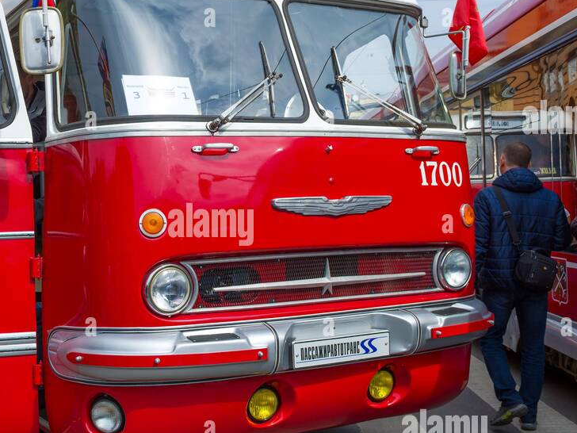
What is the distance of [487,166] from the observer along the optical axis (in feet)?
28.4

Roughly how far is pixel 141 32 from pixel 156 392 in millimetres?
1747

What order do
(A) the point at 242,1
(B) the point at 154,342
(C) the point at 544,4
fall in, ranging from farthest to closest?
(C) the point at 544,4, (A) the point at 242,1, (B) the point at 154,342

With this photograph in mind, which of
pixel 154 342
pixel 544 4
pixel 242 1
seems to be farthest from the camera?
pixel 544 4

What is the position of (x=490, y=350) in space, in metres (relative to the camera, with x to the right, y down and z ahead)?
(1.42, 0.94, 6.21)

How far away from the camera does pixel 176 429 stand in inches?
159

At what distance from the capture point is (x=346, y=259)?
15.0ft

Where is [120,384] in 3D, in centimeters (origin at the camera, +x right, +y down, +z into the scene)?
(-77, 76, 386)

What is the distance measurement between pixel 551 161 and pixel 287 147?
329 centimetres

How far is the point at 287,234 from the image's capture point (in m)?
4.27

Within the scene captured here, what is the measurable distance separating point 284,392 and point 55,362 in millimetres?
1142

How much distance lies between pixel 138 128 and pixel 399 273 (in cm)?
168

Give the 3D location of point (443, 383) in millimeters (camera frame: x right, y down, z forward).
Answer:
(865, 937, 4911)

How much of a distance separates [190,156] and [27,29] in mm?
949

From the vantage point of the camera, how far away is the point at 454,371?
497 cm

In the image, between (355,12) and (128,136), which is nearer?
(128,136)

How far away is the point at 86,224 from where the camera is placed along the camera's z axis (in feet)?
13.1

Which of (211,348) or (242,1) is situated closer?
(211,348)

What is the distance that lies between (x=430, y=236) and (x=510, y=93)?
3533 millimetres

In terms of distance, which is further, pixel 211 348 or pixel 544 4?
pixel 544 4

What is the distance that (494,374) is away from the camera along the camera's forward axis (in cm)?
624

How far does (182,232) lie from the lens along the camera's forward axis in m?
3.99

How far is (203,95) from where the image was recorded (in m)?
4.28
